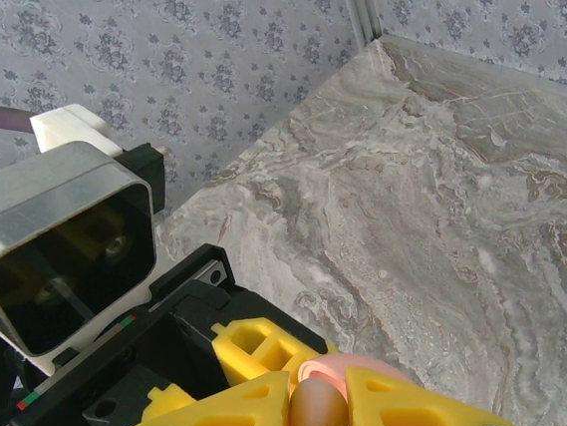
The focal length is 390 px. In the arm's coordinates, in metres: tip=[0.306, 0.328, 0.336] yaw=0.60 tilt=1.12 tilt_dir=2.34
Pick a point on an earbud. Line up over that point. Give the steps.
Earbud: pixel (315, 413)
Where the gripper would land: (317, 387)
Offset right in the image ≈ 0.002 m
Offset up in the image ≈ -0.008 m
Image right, in the arm's axes = (cos(yaw), sin(yaw)) = (cos(0.60), sin(0.60)) = (0.825, 0.565)
Image up, in the arm's axes = (-sin(yaw), cos(yaw)) = (-0.565, 0.825)
Move = offset right × image right + offset up × image up = 0.002 × (0.825, 0.565) + (-0.008) × (-0.565, 0.825) = (0.006, -0.005) m
Target = tip + move = (0.306, 0.328) + (0.006, -0.005) = (0.312, 0.323) m
Distance to move = √(0.006² + (-0.005)²) = 0.008 m
Lined up before the move (within 0.02 m)? 0.008 < 0.02, so yes
